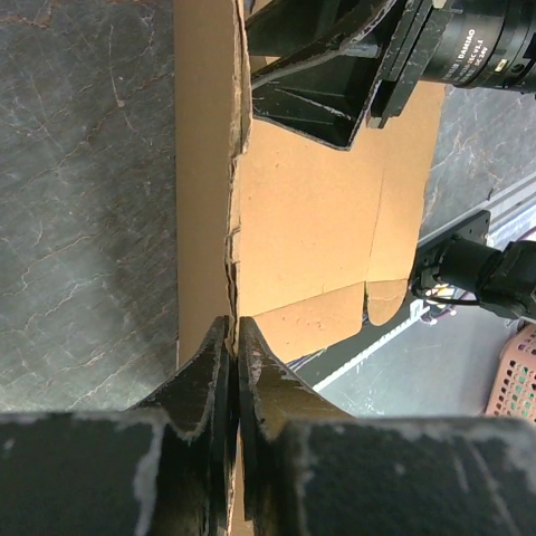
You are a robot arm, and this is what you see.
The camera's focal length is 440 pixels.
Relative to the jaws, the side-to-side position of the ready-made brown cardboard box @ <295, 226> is 5.9 centimetres right.
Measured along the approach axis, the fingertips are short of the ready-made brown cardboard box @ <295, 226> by 20.9 centimetres.
